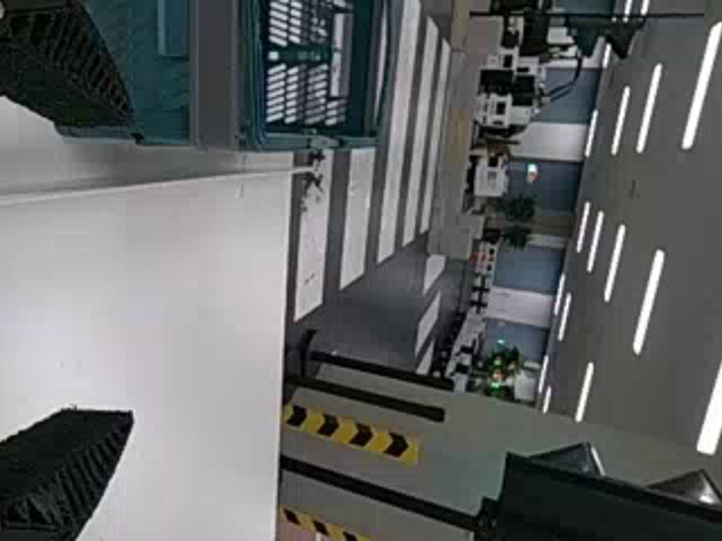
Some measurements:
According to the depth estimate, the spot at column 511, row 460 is 1.72 m from the camera.
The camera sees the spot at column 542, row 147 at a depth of 13.78 m.
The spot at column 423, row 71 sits 4.76 m from the camera.
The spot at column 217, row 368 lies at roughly 0.60 m from the camera.
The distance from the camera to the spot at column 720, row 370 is 3.88 m.
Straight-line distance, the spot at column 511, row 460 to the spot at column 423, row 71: 3.99 m.
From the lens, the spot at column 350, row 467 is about 2.67 m away.
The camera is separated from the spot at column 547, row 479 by 1.68 m.
